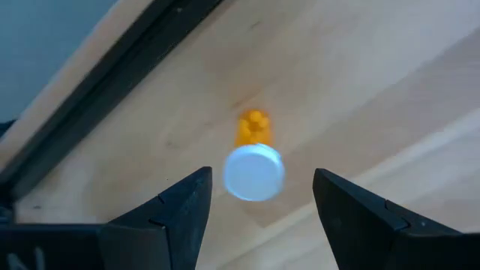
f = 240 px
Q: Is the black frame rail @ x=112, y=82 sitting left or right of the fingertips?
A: left
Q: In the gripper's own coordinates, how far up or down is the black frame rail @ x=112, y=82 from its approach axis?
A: 3.5 cm up
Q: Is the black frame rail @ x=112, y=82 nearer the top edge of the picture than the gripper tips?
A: yes
